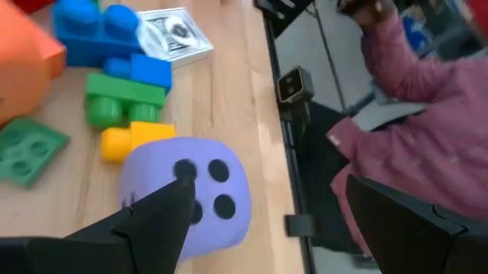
Looking at a transparency of this image from the side where it reads correctly, is the green brick seen at [33, 143] to the left or right?
left
If the robot grabbed the purple die seen at [163, 160] when it meant to grab the green brick seen at [33, 143], did it err to the left or right?
right
